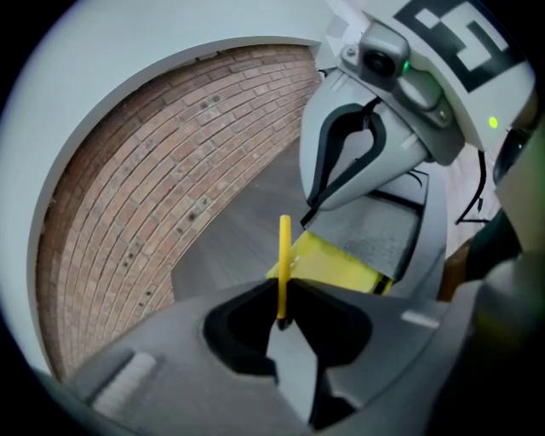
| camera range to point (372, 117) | 6.6 centimetres |
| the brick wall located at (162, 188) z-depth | 43.8 centimetres |
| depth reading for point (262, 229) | 42.2 centimetres |
